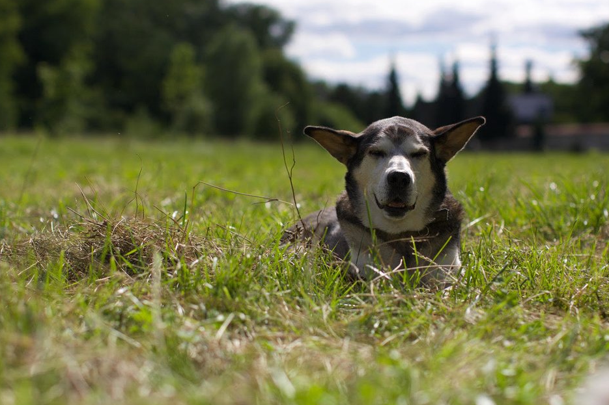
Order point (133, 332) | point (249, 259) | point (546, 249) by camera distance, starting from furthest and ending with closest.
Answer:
point (546, 249) > point (249, 259) > point (133, 332)

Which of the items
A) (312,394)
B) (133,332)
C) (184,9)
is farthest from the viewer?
(184,9)

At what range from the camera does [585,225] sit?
5330mm

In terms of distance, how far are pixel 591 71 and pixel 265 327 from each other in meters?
50.2

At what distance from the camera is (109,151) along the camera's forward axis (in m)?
21.7

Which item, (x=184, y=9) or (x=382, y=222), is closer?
(x=382, y=222)

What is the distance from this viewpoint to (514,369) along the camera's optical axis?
2.50 m

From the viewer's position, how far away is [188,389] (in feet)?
7.37

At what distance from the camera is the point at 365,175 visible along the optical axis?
4.47 m

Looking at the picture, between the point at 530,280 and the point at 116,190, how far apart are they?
5.96 meters

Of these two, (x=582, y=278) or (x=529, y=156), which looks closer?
(x=582, y=278)

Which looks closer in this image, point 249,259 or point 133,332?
point 133,332

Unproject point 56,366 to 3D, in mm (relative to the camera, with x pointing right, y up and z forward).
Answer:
(-903, -599, 2199)

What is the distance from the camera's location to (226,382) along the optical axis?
227 centimetres

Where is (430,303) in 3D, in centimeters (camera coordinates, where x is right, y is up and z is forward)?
(69, -56, 333)

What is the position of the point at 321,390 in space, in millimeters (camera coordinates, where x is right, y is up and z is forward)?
(61, -675, 2160)

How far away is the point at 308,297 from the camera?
322cm

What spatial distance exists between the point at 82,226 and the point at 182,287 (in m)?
1.30

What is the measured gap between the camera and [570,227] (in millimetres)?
5205

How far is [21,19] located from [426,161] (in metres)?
56.2

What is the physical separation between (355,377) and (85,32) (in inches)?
2350

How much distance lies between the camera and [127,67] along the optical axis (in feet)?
218

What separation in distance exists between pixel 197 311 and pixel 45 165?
11327 mm
